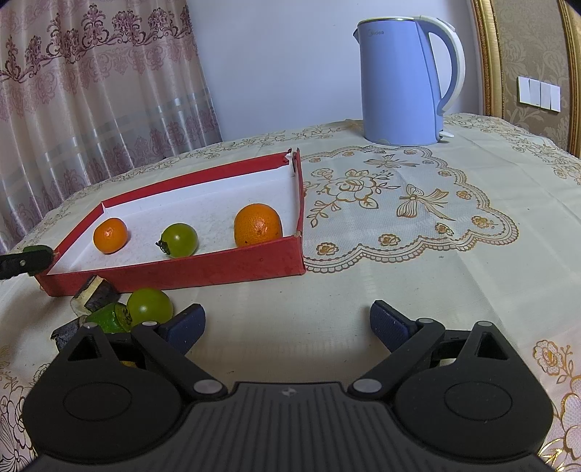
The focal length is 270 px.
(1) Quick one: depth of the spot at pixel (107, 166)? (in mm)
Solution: The distance from the camera to the spot at pixel (107, 166) is 907 millimetres.
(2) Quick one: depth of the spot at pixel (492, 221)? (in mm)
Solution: The distance from the camera to the spot at pixel (492, 221) is 201 millimetres.
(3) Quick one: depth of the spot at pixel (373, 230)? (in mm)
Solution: The distance from the camera to the spot at pixel (373, 230) is 227 millimetres.
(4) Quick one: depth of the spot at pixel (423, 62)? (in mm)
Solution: The distance from the camera to the spot at pixel (423, 62) is 324 millimetres.
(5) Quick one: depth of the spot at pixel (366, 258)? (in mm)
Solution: The distance from the camera to the spot at pixel (366, 258) is 198 millimetres.
